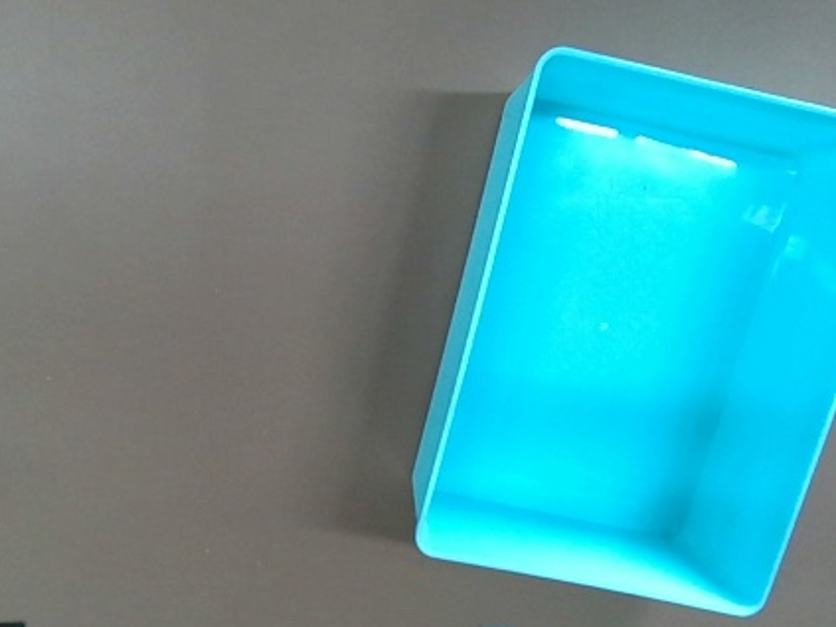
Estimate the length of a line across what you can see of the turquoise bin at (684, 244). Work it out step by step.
True span ≈ 32.4 cm
Edge pixels: (603, 586), (727, 85)
Apparent span = √((727 − 603)² + (586 − 85)²) = 516 px
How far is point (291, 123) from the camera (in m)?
0.539
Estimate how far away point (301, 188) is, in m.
0.548
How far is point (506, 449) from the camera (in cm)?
58.9
